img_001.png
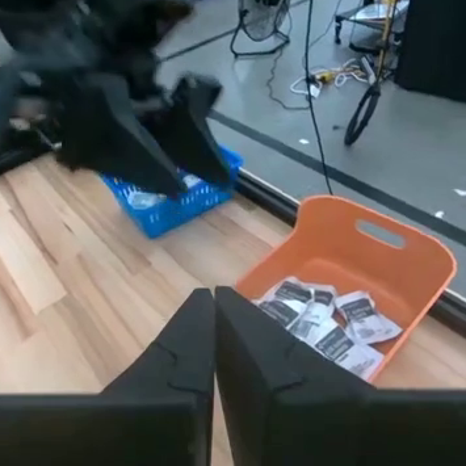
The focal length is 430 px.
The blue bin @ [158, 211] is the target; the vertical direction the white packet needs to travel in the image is up.
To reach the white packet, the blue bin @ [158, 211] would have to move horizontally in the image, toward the right.
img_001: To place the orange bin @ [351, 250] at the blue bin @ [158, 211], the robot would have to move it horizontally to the left in the image.
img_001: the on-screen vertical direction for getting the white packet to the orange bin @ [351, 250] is up
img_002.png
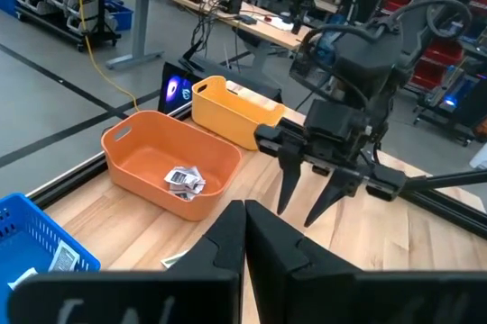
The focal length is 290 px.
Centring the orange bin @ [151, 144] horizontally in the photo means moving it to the right.
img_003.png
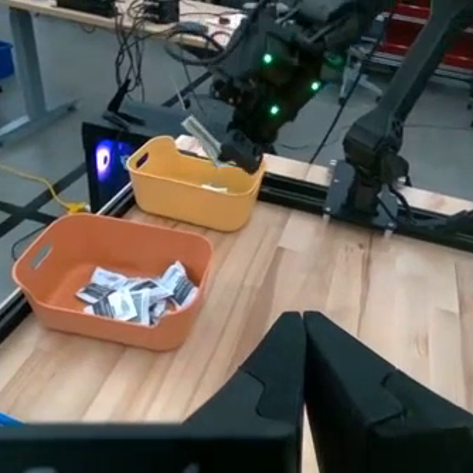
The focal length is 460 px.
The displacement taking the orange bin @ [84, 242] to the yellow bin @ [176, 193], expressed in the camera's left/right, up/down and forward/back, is 102 mm to the right, 77 mm up and 95 mm forward.
